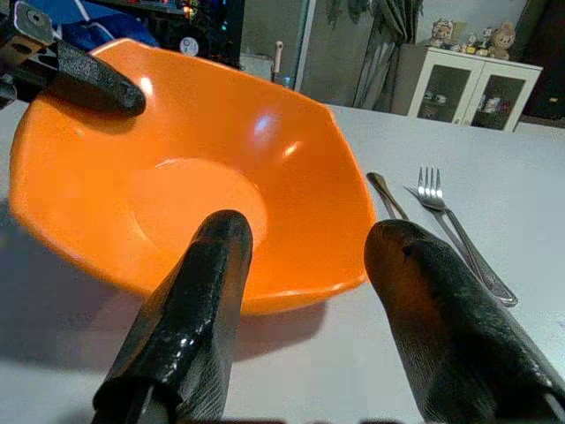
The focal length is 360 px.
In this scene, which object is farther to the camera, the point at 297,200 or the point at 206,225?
the point at 297,200

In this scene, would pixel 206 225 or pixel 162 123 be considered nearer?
pixel 206 225

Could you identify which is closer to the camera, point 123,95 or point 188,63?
point 123,95

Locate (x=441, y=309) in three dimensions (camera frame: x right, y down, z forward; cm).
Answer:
(2.8, 1.8, 6.4)

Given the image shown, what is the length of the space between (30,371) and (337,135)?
21.8cm

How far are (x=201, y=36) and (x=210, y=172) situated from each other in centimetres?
78.7

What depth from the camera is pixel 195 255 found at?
7.2cm

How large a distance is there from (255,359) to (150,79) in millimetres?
194

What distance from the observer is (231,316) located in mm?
74

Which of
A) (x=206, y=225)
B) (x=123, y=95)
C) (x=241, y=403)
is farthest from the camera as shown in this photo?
(x=123, y=95)

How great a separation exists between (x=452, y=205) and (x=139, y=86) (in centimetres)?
28.8

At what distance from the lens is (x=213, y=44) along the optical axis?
96.3 centimetres

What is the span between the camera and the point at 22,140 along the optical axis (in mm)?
148

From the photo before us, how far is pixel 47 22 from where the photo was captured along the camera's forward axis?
0.153 meters

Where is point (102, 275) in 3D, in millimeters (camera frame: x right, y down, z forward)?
(-66, 24, 129)

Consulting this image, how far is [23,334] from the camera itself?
5.58 inches

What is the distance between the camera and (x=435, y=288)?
68 mm

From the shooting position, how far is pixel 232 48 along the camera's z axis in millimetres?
1096

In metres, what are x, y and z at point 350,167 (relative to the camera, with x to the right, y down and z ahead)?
(0.046, -0.028, 0.245)

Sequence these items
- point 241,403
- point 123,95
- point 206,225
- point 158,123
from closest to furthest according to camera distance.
point 206,225 < point 241,403 < point 123,95 < point 158,123

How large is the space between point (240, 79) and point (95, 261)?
7.19 inches

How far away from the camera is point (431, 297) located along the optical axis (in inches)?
2.65

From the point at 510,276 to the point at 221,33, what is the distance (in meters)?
1.016
